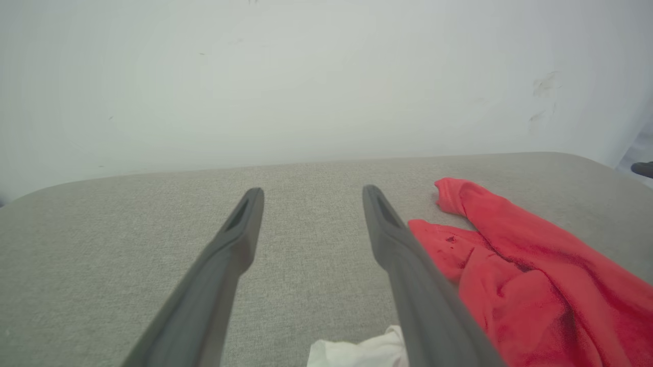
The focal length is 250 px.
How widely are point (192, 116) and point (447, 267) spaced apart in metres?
0.540

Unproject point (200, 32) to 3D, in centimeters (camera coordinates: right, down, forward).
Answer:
(-23.4, -26.6, 45.4)

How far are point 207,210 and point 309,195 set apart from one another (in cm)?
13.0

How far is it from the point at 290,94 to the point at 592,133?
3.141 ft

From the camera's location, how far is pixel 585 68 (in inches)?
24.99

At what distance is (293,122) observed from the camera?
0.571 meters

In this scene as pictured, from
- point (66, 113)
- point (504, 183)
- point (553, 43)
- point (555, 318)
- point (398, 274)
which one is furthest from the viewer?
point (553, 43)

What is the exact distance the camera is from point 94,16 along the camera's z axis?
0.411 meters

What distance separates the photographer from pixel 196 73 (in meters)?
0.487

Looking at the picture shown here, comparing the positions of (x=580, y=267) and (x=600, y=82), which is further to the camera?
(x=600, y=82)

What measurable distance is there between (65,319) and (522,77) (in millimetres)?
913

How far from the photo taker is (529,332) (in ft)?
0.565

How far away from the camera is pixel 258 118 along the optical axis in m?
0.552

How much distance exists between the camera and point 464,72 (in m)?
0.585

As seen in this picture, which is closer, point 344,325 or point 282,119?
point 344,325

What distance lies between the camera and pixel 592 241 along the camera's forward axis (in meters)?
0.276

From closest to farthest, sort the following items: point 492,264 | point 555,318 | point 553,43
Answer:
point 555,318, point 492,264, point 553,43

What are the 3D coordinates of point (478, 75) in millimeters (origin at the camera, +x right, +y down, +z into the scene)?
(370, -242, 595)

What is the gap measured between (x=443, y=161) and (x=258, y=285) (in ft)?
1.239

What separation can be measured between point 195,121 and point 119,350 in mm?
455

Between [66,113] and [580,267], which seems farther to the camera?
[66,113]

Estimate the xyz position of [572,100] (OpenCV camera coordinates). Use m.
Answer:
(0.706, -0.214, 0.680)

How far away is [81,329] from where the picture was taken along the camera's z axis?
0.597ft
